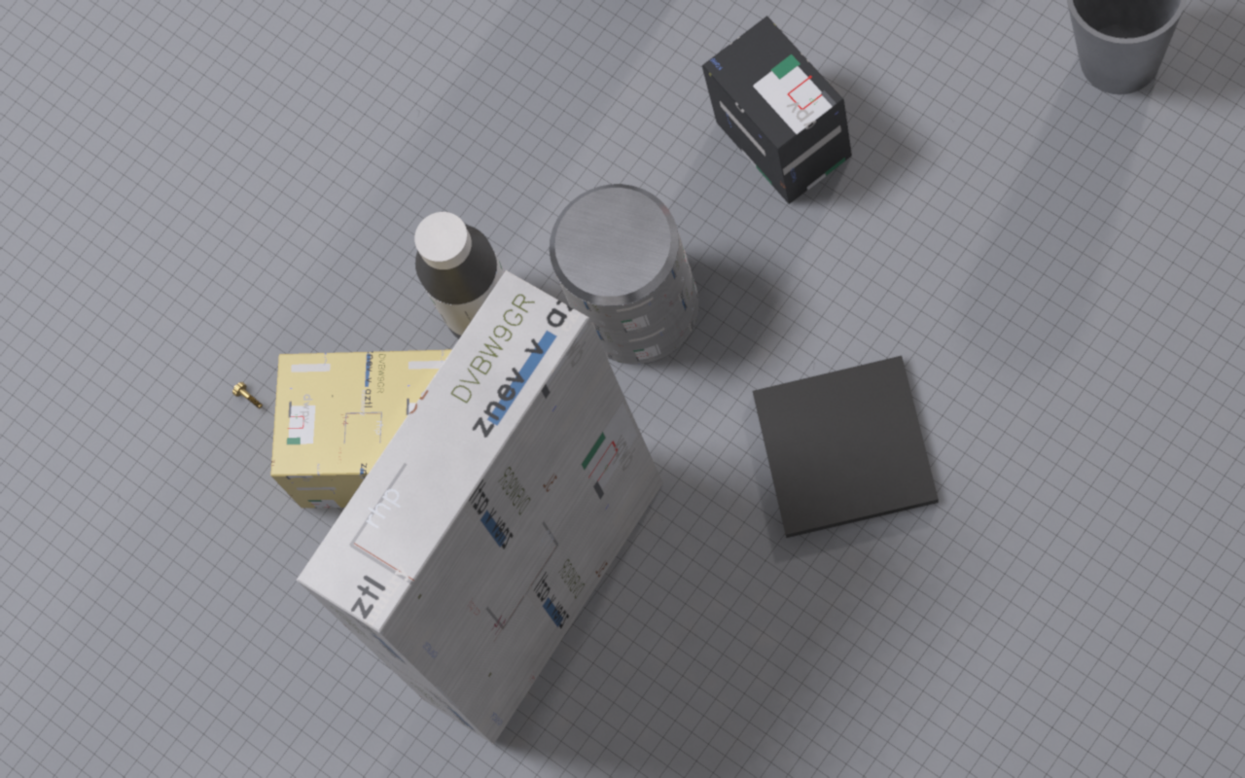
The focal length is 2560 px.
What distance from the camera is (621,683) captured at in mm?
1476

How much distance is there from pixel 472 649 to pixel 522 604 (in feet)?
0.17

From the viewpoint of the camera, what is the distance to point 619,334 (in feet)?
4.86

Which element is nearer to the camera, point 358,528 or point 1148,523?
point 358,528

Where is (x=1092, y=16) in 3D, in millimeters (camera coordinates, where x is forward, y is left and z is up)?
(1539, -282, 224)

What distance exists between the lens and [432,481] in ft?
4.02

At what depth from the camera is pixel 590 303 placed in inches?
56.72

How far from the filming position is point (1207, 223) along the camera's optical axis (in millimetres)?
1514

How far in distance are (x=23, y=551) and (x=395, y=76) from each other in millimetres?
375

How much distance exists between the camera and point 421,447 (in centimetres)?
123.2

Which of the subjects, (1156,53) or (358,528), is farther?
(1156,53)

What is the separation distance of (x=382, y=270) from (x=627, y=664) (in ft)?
0.97

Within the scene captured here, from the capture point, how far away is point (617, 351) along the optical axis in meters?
1.51

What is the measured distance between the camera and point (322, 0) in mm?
1646

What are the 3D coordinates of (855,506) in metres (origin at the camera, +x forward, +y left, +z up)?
(1.482, -0.135, -0.068)

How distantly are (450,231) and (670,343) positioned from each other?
0.16 metres
